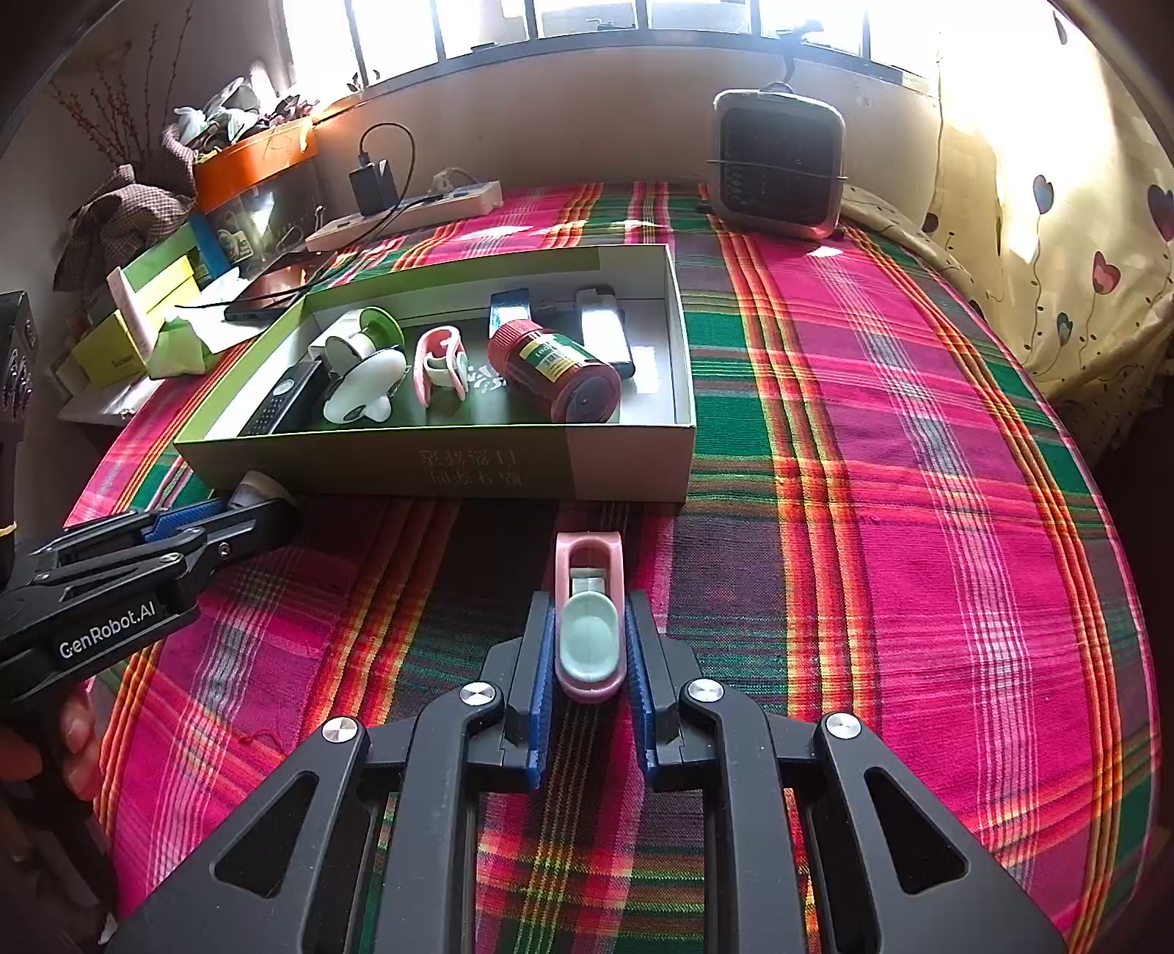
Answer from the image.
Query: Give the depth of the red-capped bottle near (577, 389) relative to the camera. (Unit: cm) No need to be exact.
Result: 16cm
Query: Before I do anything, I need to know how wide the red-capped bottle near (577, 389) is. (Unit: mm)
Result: 26mm
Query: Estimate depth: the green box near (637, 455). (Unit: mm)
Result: 137mm
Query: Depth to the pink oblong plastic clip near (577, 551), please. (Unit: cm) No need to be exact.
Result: 12cm
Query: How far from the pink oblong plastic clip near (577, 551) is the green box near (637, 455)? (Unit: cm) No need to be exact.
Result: 4cm
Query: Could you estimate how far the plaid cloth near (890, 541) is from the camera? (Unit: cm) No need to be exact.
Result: 13cm
